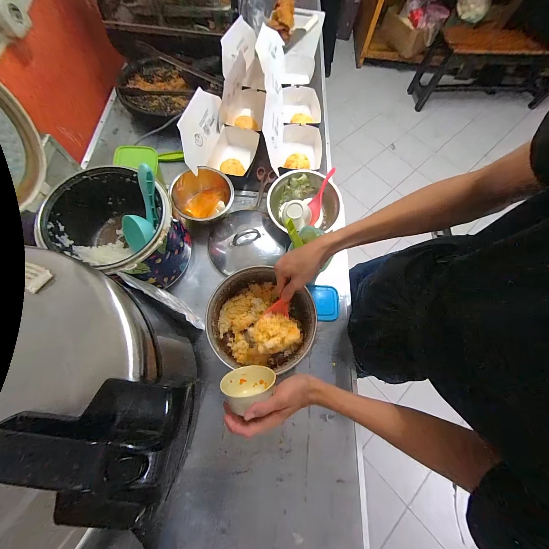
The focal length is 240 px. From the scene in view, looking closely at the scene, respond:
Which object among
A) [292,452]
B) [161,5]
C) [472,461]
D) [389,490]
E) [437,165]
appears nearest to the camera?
[472,461]

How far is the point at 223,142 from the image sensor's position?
0.77 meters

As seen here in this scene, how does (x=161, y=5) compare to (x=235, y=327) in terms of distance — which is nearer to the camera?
(x=235, y=327)

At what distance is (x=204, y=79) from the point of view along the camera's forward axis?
0.82 meters

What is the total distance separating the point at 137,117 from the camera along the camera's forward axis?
2.567 feet

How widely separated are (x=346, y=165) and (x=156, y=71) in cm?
147.6

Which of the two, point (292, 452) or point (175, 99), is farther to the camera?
point (175, 99)

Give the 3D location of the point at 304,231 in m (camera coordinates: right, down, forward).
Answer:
(0.073, -0.103, 0.573)

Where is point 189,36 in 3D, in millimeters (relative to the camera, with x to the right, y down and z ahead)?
(-308, -858, 860)

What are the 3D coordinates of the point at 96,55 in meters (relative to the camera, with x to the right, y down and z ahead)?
(-0.633, -0.781, 0.850)

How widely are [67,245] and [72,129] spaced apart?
0.75 meters

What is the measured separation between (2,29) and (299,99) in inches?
33.97

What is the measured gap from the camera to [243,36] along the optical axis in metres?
0.84

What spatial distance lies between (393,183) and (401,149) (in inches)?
16.54

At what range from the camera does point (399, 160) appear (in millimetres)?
2013

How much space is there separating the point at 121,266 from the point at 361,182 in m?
1.90

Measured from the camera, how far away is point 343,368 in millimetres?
600

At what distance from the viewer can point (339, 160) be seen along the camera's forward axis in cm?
196.4

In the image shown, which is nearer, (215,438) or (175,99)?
(215,438)

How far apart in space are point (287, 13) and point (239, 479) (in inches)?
65.36

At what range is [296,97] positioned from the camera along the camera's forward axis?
880 millimetres

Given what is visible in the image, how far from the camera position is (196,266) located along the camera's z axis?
69.5 centimetres

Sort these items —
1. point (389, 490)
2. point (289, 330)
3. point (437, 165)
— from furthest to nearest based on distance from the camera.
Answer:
1. point (437, 165)
2. point (389, 490)
3. point (289, 330)
